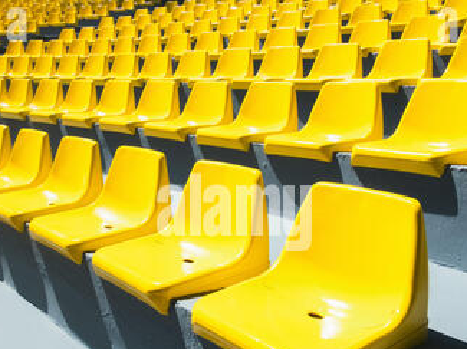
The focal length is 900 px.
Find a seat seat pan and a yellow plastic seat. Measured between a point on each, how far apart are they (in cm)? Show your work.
Seat seat pan: at (173, 266), depth ≈ 216.2 cm
Yellow plastic seat: at (329, 292), depth ≈ 197.1 cm
Offset across the image ≈ 36.1 cm
Depth offset = 216.2 - 197.1 = 19.1 cm
Distance = sqrt(offset across the image^2 + depth offset^2) = sqrt(36.1^2 + 19.1^2) = 40.8 cm
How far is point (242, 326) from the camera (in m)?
1.819
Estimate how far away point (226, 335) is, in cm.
182.4
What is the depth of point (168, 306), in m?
2.066
